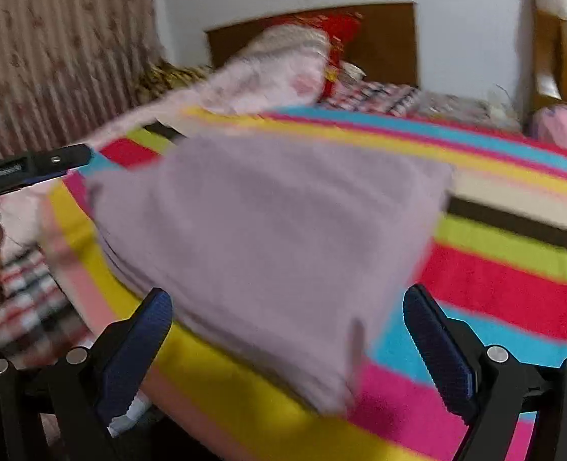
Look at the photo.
- From the camera, how far is pixel (182, 12)? Tell me briefly.
- Pixel (182, 12) has a depth from the camera of 199 cm.
- Do you think pixel (157, 49) or pixel (288, 225) is closer to the camera? Answer in a sentence.
- Between pixel (157, 49) and pixel (288, 225), the one closer to the camera is pixel (288, 225).
- Estimate the extra distance from the camera to pixel (448, 94) compared with pixel (315, 236). Answer in a sentence.
- The depth offset of pixel (448, 94) relative to pixel (315, 236) is 114 cm.
- Give me the depth of pixel (310, 65). Tell me briefly.
- The scene depth at pixel (310, 65) is 121 cm.
- Work out how far pixel (157, 49) is from pixel (182, 12). Tell me briefly.
- The estimated distance from pixel (182, 12) to pixel (157, 49) is 38 cm.
- What's the z-distance of pixel (332, 330) from the camera? Tell me briefly.
- Looking through the camera, pixel (332, 330) is about 15 cm away.
- Measure how far pixel (448, 94) and pixel (310, 65) are from each other. Tell me briefly.
- The straight-line distance between pixel (448, 94) and pixel (310, 65) is 75 cm.
